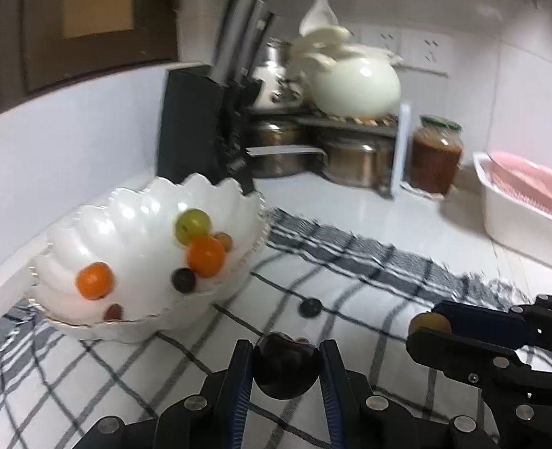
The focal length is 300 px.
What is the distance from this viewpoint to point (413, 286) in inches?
11.83

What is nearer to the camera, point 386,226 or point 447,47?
point 386,226

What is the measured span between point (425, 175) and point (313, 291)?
1.173 ft

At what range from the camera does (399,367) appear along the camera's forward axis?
0.699 feet

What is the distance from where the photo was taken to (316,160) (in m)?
0.613

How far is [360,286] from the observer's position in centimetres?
30.4

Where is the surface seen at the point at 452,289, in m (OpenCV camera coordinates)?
(0.205, 0.069, 0.291)

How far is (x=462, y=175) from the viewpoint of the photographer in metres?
0.556

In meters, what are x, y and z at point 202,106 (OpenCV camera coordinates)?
(-0.099, -0.162, 0.368)

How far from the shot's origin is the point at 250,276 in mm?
324

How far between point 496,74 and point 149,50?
2.318 ft

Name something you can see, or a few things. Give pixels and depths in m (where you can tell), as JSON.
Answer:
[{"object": "checked cloth", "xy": [112, 383], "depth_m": 0.204}, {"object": "desk", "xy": [390, 216], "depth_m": 0.444}, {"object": "dark plum", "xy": [285, 368], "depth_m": 0.102}, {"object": "yellow-green fruit", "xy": [430, 324], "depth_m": 0.123}, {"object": "pink strainer", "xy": [533, 187]}]

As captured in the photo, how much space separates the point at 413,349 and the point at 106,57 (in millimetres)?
609

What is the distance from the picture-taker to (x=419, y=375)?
203mm

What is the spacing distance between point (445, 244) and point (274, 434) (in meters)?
0.346

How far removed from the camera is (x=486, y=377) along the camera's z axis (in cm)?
8.1

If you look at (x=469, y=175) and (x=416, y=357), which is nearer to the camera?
(x=416, y=357)

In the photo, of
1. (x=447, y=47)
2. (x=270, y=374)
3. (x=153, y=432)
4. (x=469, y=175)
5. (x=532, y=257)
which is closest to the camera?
(x=153, y=432)
